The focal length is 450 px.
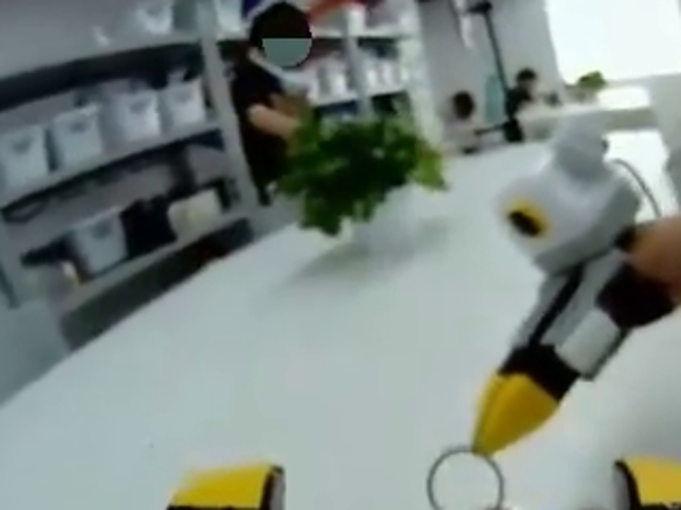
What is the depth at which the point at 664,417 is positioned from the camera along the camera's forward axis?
0.30m

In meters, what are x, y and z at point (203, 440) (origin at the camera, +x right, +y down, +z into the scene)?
(-0.174, 0.219, 0.502)

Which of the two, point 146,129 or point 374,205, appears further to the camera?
point 146,129

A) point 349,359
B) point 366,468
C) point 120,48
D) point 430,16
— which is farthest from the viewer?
point 430,16

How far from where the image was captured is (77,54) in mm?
1793

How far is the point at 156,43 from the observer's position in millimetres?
2129

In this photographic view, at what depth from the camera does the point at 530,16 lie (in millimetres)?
4529

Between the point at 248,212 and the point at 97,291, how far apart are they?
3.411 feet

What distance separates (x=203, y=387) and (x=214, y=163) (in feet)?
8.83

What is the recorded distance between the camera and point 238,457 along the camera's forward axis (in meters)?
0.46

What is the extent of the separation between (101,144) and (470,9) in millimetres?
1940

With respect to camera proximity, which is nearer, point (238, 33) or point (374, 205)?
point (374, 205)

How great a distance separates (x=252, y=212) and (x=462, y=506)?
97.94 inches

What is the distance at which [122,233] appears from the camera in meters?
2.25

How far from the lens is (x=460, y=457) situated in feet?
1.19

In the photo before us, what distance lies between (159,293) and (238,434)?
239.9 cm

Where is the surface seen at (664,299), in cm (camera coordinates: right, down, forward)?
(19.9, 2.8, 22.8)

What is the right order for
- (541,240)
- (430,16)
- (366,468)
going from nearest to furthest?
(541,240), (366,468), (430,16)

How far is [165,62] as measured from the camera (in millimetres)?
2495

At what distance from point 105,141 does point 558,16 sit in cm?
484.2

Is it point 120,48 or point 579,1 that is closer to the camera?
point 120,48

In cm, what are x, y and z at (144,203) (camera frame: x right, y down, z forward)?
(-107.8, -27.0, 230.2)

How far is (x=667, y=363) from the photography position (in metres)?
0.36
